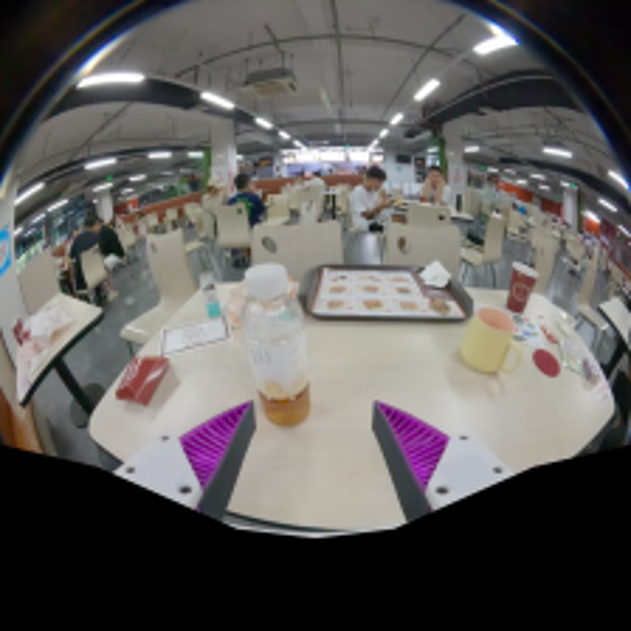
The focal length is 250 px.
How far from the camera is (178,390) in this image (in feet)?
1.184

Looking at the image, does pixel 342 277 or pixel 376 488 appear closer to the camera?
pixel 376 488

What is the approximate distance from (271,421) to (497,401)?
13.80 inches

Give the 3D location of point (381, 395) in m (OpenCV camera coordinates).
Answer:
(0.098, 0.121, 0.344)

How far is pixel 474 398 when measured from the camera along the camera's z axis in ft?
1.021

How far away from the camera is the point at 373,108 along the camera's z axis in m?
4.866

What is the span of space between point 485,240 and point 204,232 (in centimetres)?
340.5

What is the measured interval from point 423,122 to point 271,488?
8.197m

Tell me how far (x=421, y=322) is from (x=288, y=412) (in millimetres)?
355

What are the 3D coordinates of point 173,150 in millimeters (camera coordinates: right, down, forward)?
(-4565, -5246, 5470)

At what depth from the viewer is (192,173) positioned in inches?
253.66

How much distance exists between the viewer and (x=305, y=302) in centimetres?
55.3

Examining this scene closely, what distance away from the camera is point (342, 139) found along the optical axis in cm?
626.5

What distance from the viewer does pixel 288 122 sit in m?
5.849

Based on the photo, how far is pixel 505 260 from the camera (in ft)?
11.032

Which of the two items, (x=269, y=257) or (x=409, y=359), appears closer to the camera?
(x=409, y=359)

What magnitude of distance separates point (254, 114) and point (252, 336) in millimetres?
6477

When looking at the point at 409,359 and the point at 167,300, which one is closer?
the point at 409,359

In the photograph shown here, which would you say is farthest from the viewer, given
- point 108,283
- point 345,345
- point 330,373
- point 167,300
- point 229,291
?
point 108,283

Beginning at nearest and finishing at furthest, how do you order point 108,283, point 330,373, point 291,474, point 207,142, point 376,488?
point 376,488
point 291,474
point 330,373
point 108,283
point 207,142

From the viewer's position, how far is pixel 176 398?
0.344 meters

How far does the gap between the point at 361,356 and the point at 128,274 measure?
487.2cm

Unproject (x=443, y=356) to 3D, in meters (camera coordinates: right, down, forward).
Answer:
(0.234, 0.076, 0.404)
